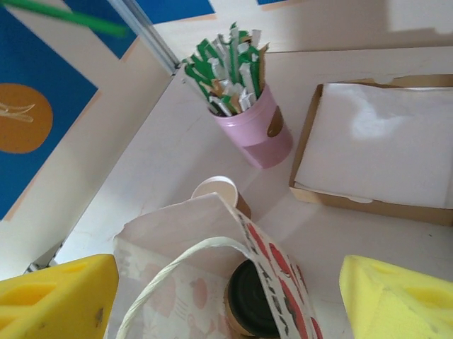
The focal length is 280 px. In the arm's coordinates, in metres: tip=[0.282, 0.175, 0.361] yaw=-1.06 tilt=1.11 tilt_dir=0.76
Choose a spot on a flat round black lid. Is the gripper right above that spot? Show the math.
Flat round black lid: pixel (253, 307)
Where the gripper would land: (348, 330)
Error right in the image ≈ -0.081 m
Error up in the image ≈ 0.017 m
Image right, in the arm's axes = (cos(yaw), sin(yaw)) = (cos(-1.06), sin(-1.06)) = (0.489, -0.872)
Image up, in the arm's axes = (-sin(yaw), cos(yaw)) = (0.872, 0.489)
Move = error right × image right + error up × image up = -0.081 × (0.489, -0.872) + 0.017 × (0.872, 0.489) = (-0.025, 0.079) m
Target = tip + move = (0.282, 0.175) + (-0.025, 0.079) = (0.257, 0.254) m
Distance to move = √((-0.025)² + 0.079²) = 0.083 m
Lined up (within 0.02 m)? 0.083 ≥ 0.02, so no
